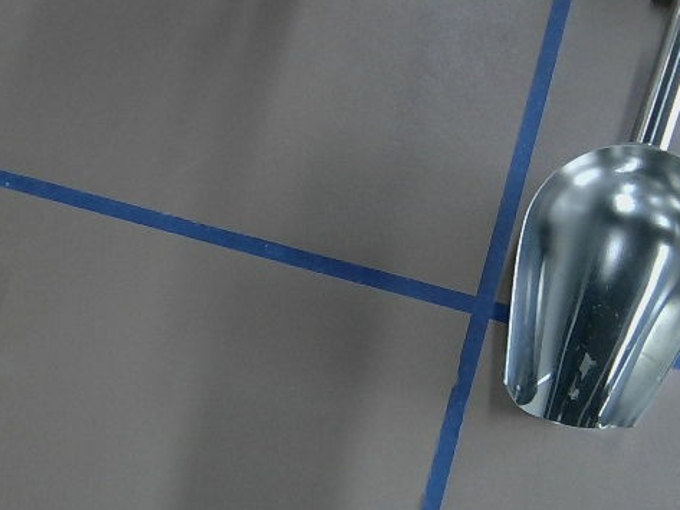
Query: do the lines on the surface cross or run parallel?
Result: they cross
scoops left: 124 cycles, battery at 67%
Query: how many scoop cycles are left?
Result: 124 cycles
Query: Find the distance between pixel 135,33 and the camera.
Result: 40 centimeters.
Query: In this photo, does pixel 193,471 lie less than 84 centimeters from the point the shot was taken from?
Result: Yes.
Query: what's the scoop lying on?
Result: the flat grey surface
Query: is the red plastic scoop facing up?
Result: The scoop isn't red plastic, it's shiny silver metal, and its hollow side faces up.
Query: Compute the depth of the metal scoop at 620,282 in camera coordinates.
Result: 34 centimeters.
